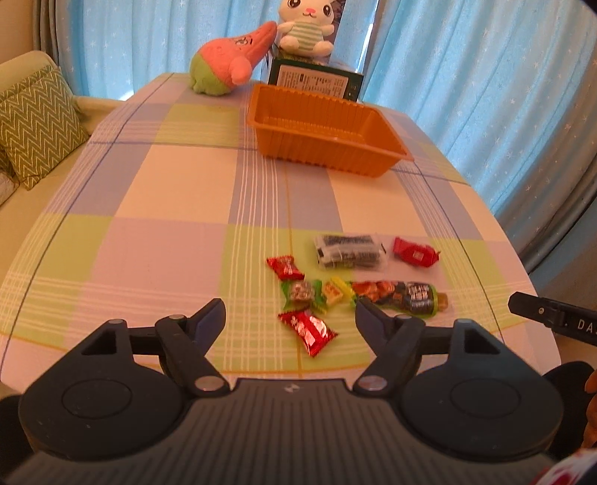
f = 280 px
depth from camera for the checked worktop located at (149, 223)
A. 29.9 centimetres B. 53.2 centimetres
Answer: A
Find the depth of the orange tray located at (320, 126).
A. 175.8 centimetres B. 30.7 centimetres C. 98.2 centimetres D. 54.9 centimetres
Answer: D
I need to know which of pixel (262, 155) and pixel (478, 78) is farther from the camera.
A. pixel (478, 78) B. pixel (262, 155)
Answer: A
